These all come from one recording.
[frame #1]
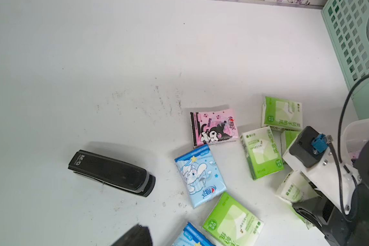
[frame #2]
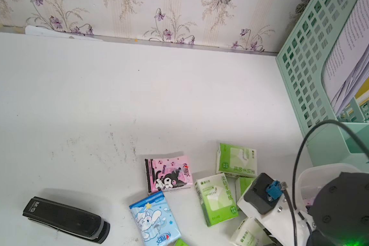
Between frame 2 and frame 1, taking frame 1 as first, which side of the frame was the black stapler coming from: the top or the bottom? The top.
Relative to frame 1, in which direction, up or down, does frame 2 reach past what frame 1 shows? Up.
